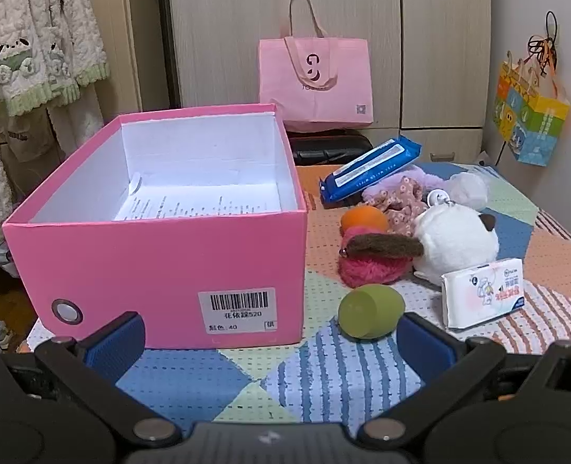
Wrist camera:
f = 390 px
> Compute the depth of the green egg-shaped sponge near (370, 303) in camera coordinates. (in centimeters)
26.7
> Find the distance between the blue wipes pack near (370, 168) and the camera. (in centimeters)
44.7
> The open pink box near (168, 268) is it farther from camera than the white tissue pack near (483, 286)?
no
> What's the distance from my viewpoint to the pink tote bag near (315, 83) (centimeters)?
104.2
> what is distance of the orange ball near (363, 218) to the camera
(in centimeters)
37.9
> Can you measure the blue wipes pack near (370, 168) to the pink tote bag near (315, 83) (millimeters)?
685
